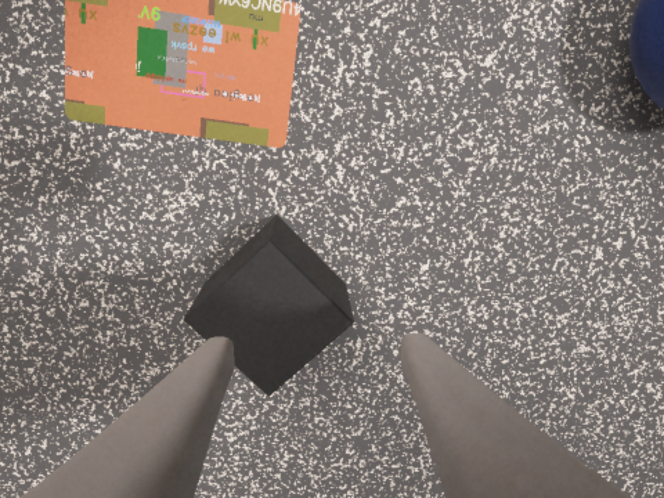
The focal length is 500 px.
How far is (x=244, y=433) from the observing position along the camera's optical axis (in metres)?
0.237

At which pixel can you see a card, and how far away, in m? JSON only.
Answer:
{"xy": [183, 67], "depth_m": 0.193}

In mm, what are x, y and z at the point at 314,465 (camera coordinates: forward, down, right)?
(244, 105, -8)

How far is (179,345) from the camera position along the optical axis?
8.81 inches

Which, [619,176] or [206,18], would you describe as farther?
[619,176]

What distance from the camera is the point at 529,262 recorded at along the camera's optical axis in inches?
8.72

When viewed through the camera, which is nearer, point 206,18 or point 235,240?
point 206,18

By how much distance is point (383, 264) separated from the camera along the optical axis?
8.60 inches

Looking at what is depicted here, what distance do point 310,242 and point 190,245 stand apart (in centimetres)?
5.1

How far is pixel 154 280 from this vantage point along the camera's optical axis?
0.215 m

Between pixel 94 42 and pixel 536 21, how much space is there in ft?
0.552

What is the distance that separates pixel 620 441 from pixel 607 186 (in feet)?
0.422

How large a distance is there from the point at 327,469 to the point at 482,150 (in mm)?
165

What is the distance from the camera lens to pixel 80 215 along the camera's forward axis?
0.207 meters

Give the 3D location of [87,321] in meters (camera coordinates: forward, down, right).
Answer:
(0.219, 0.032, -0.106)

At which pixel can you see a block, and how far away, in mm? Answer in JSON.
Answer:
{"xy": [273, 306], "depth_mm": 176}

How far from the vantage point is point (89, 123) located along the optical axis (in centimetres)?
19.7

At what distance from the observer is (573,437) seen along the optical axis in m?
0.247
